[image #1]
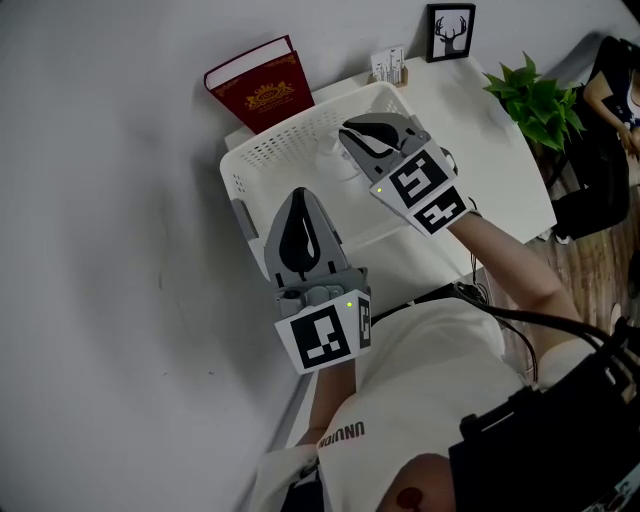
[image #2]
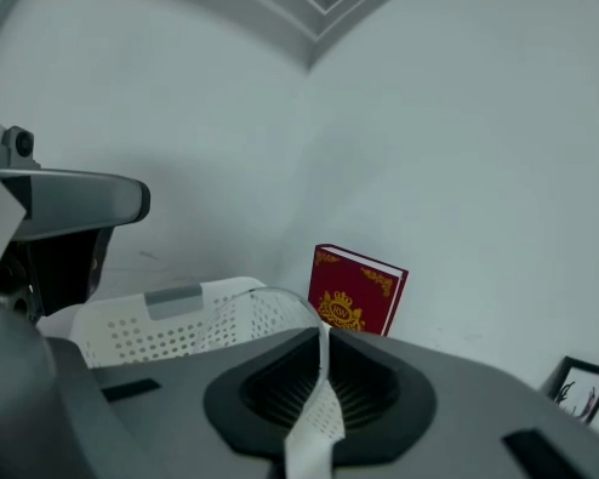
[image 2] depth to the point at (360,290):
0.277 m
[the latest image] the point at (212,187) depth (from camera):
0.432 m
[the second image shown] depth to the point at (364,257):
0.314 m
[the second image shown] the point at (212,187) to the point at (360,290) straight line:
0.408 m
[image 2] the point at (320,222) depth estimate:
0.462 m
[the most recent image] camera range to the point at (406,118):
0.290 m
